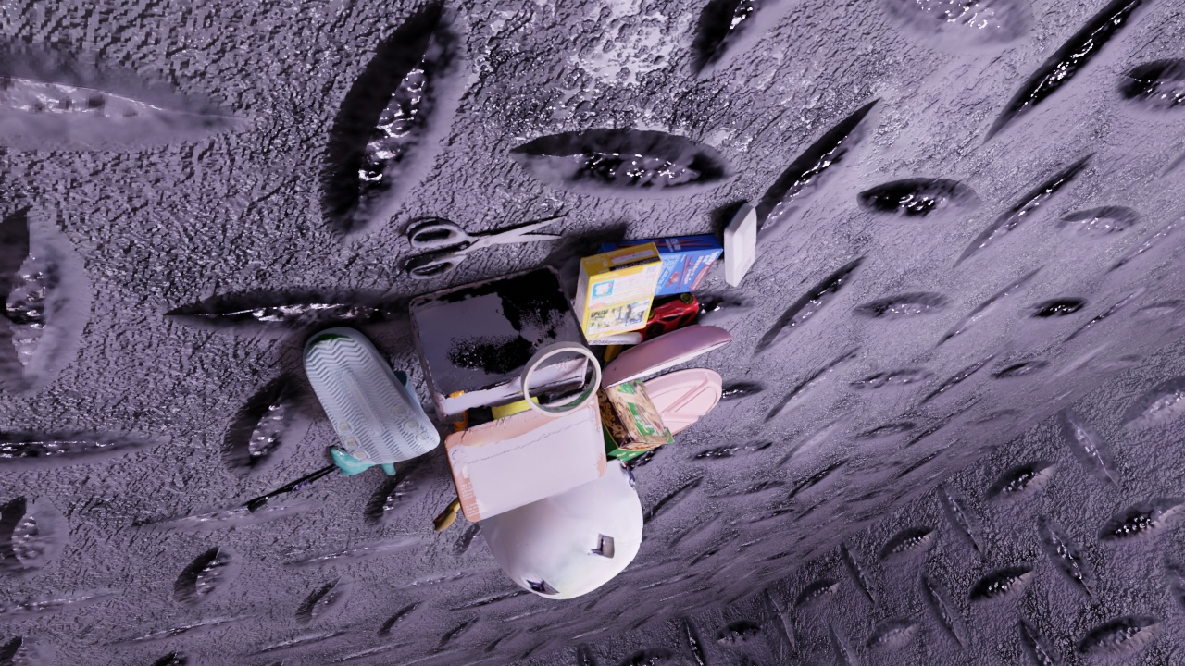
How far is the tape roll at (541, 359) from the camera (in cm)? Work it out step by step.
Edges: (520, 378), (601, 378)
Physical size ≈ 8.5 cm
Size in pixels = 601 - 520 = 81 px
Focal length ≈ 850 px
Distance = focal length × physical size / size in pixels = 850 × 8.5 / 81 = 89.2 cm
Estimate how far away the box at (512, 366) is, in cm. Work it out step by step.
Edges: (487, 279), (543, 498)
Physical size ≈ 25.3 cm
Size in pixels = √((543 - 487)² + (498 - 279)²) = 226 px
Distance = focal length × physical size / size in pixels = 850 × 25.3 / 226 = 95.2 cm
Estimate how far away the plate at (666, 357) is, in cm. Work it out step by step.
Edges: (601, 382), (729, 333)
Physical size ≈ 18.9 cm
Size in pixels = √((729 - 601)² + (382 - 333)²) = 137 px
Distance = focal length × physical size / size in pixels = 850 × 18.9 / 137 = 117.3 cm
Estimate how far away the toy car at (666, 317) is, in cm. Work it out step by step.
Edges: (632, 331), (700, 307)
Physical size ≈ 9.6 cm
Size in pixels = √((700 - 632)² + (331 - 307)²) = 72 px
Distance = focal length × physical size / size in pixels = 850 × 9.6 / 72 = 113.3 cm
